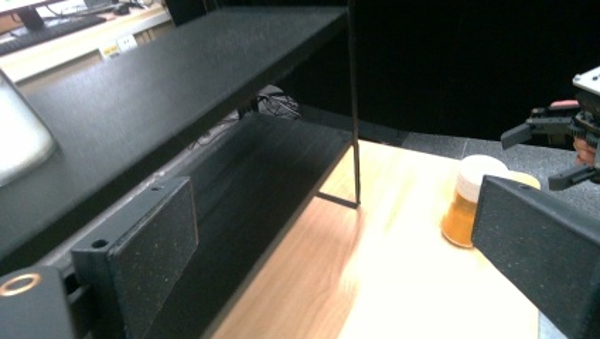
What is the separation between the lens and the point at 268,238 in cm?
33.9

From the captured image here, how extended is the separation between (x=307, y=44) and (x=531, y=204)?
320 millimetres

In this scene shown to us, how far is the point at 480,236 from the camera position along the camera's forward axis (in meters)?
0.093

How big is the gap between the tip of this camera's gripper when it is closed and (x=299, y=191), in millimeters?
275

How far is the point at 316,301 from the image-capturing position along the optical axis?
1.538 feet

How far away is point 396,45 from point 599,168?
59.5 cm

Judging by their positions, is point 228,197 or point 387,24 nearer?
point 228,197

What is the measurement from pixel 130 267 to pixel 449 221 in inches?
21.21

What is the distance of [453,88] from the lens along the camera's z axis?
87.2cm

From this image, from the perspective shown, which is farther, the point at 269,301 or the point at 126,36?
the point at 126,36

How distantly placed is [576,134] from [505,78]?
0.437 m

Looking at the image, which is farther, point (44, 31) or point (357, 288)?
point (44, 31)

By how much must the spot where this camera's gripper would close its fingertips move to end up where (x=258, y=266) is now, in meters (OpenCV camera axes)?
(-0.053, 0.094, 0.205)

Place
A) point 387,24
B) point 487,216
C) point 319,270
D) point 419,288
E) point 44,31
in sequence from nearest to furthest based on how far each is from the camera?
point 487,216
point 419,288
point 319,270
point 387,24
point 44,31

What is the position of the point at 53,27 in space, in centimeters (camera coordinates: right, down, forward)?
(-101.6, -58.8, 125.8)

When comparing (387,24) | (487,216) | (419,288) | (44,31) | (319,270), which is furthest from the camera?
(44,31)

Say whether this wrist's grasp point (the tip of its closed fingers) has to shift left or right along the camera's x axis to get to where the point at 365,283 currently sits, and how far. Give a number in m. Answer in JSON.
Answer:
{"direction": "right", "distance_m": 0.095}

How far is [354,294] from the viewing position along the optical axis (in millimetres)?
469

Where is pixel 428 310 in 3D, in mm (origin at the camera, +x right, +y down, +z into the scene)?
(186, 203, 437)

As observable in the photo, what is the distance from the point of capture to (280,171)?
0.418 metres

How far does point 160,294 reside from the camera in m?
0.076

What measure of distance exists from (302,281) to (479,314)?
25.7 cm

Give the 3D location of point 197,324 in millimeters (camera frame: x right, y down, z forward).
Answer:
(-92, 141, 277)

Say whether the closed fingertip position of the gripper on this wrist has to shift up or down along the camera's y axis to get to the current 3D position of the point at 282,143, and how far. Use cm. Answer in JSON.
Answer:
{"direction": "up", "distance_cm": 4.6}

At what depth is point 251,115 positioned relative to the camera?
54.8 centimetres

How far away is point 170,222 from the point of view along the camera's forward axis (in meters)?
0.080

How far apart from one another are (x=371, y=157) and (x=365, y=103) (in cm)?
38.2
